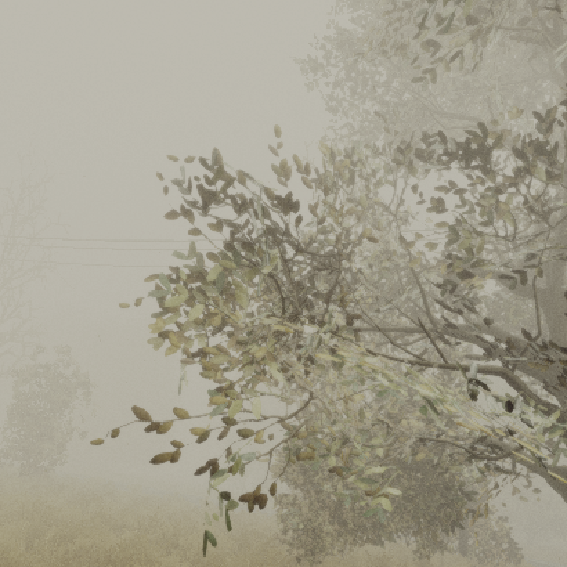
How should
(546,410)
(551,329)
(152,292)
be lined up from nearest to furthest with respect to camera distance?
(152,292) → (546,410) → (551,329)

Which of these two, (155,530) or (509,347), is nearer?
(509,347)

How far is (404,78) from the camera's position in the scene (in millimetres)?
10983

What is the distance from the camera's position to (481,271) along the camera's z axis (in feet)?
26.2

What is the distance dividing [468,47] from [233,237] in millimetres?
3664

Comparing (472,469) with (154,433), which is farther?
(154,433)

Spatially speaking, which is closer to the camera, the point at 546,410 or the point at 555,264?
the point at 546,410

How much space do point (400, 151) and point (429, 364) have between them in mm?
2764

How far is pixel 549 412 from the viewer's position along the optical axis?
530cm

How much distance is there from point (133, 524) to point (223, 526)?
4.14 metres

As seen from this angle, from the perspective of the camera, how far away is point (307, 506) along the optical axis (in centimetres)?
877

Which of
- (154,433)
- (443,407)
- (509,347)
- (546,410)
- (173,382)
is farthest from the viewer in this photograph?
(173,382)

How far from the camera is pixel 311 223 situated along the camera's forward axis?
5.98m

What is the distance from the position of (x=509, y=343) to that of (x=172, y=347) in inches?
135

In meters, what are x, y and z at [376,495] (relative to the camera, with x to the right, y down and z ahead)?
(1.04, 2.38, 4.74)

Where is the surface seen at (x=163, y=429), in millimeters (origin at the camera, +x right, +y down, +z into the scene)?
(-919, 1144, 3437)
